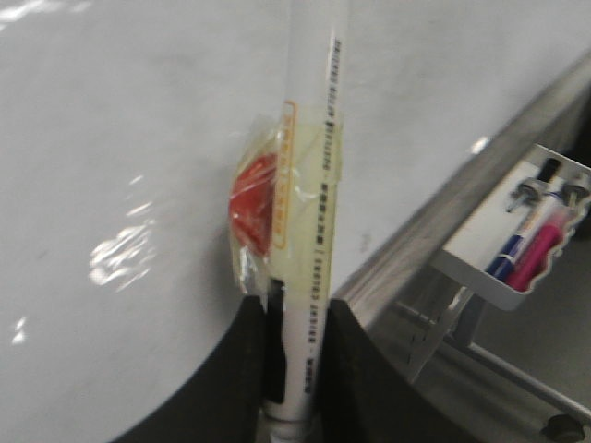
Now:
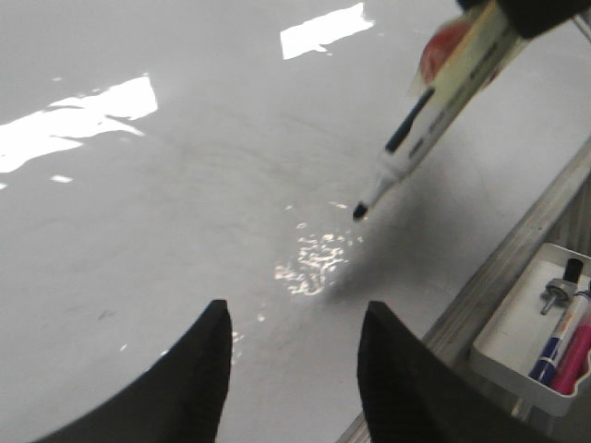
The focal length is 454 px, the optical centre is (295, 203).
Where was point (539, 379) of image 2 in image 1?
[495, 275]
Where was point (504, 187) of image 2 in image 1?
[512, 66]
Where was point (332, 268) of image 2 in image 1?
hidden
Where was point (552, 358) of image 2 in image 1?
[512, 255]
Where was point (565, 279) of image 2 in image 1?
[539, 178]
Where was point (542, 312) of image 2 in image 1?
[507, 209]
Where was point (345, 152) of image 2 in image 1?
out of view
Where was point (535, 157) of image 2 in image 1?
[549, 35]
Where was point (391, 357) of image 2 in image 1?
on the gripper
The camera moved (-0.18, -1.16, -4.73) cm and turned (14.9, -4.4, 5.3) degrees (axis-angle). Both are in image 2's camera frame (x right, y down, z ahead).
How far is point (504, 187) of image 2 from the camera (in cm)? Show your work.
Same point in image 1: (512, 66)
Lens distortion: small
Without the rotation = (512, 66) rotated by (-14.9, 4.4, -5.3) degrees = (536, 165)
Disparity in x = 536 - 504 = 32 px
Pixels from centre = 536 - 295 = 241 px
Depth = (focal length · move right - pixels from centre · move ahead) / disparity = (454 · (-0.18) - 241 · (-4.73)) / 32 = (-81.72 - (-1139.93)) / 32 = 1058.21 / 32 = 33.1 cm
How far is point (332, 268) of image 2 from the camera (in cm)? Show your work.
Same point in image 1: hidden, so can't triangulate
Estimated depth ≈ 22.9 cm
